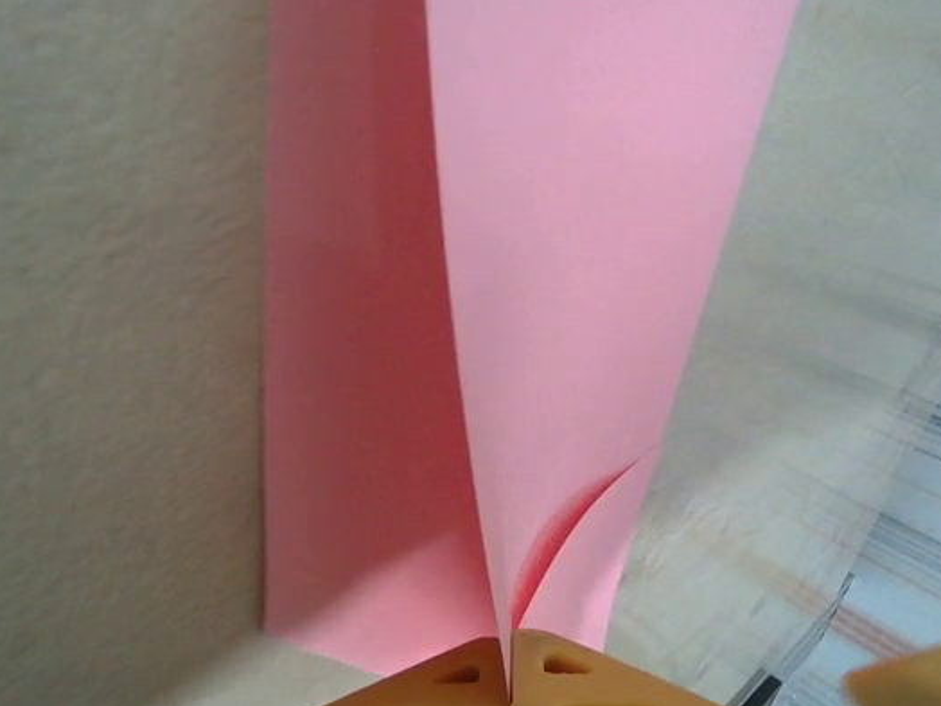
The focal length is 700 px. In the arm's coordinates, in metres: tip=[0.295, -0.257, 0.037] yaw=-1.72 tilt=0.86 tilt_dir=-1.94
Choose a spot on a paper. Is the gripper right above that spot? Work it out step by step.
Paper: pixel (505, 162)
Spot straight below the gripper: (407, 586)
Gap right in the image ~ 0.022 m
Gap up in the image ~ 0.058 m
Image right, in the arm's axes = (cos(yaw), sin(yaw)) = (cos(-1.72), sin(-1.72)) = (-0.149, -0.989)
Image up, in the arm's axes = (-sin(yaw), cos(yaw)) = (0.989, -0.149)
Move = gap right * image right + gap up * image up = 0.022 * (-0.149, -0.989) + 0.058 * (0.989, -0.149) = (0.054, -0.030) m
Target = tip + move = (0.295, -0.257) + (0.054, -0.030) = (0.349, -0.287) m
Distance to move = sqrt(0.054**2 + (-0.030)**2) = 0.062 m
Lined up (within 0.02 m)? 0.062 >= 0.02, so no
